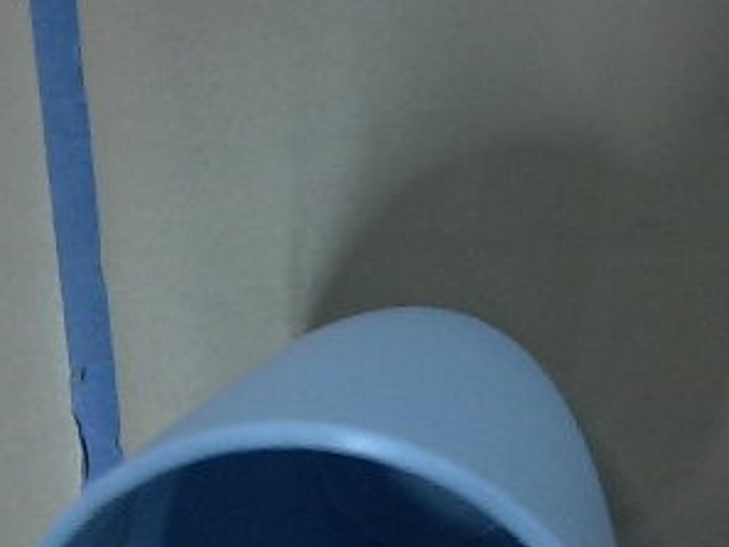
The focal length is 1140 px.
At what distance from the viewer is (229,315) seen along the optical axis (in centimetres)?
23.6

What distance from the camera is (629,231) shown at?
0.716 ft

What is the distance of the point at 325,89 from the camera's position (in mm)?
222

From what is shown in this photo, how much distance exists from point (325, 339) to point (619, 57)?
7.7 cm

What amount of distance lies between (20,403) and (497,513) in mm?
153

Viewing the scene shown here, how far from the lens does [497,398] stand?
0.504 ft

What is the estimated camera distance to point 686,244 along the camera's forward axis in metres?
0.22

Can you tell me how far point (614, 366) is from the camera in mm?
224

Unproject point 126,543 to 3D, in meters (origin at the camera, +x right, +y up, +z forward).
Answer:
(-0.035, -0.040, 0.172)

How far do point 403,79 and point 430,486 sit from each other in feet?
0.26

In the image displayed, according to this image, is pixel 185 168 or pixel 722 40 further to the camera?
pixel 185 168

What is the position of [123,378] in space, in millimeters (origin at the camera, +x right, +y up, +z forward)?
(-50, -22, 244)

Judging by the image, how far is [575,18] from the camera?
0.21 metres

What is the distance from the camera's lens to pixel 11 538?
0.837 feet

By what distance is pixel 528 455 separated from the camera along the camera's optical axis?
5.51 inches

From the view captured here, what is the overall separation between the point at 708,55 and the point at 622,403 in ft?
0.23

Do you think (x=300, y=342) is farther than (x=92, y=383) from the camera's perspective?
No

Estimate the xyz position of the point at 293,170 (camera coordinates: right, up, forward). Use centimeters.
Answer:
(-1.4, 2.1, 22.7)

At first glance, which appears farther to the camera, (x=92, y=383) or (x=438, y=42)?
(x=92, y=383)

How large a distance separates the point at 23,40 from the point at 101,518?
0.12 m
